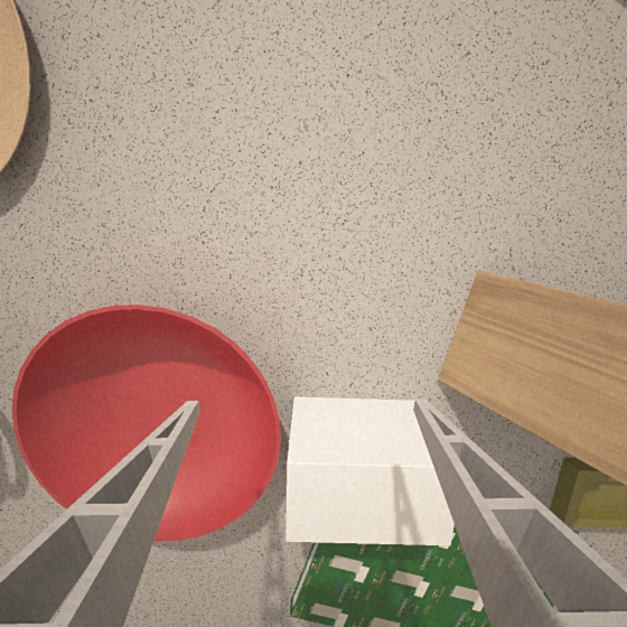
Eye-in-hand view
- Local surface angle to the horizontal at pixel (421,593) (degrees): 0
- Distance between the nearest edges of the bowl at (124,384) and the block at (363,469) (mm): 7
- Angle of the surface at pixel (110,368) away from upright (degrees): 62
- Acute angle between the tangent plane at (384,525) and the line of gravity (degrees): 90
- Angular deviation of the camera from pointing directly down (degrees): 13
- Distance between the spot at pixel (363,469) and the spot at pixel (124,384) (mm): 198
